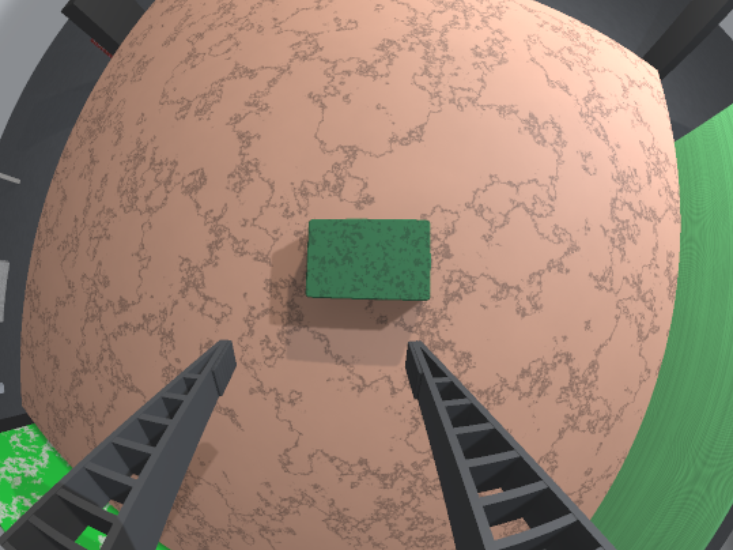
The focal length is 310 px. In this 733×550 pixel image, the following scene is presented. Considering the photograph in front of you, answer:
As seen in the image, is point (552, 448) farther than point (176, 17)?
No

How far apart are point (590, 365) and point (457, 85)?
294mm

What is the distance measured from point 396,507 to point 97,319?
1.267ft

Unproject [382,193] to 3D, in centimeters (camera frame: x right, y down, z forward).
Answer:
(1.4, -6.7, 24.8)

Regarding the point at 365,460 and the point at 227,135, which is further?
the point at 227,135

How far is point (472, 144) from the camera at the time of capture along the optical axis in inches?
9.72

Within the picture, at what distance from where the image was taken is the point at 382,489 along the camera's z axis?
228 mm

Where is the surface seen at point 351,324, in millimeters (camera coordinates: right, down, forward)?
(-12, 40, 242)

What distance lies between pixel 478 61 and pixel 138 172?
1.305 ft

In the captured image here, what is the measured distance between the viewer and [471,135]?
0.812 feet

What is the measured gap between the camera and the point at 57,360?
26.1cm

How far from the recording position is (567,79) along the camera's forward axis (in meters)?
0.246

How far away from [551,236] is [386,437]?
224 mm

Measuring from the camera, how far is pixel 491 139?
246 millimetres

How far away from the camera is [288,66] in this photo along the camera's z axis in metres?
0.266

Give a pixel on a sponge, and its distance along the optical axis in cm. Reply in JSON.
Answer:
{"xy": [369, 259], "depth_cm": 21.6}

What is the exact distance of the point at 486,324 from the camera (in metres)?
0.235
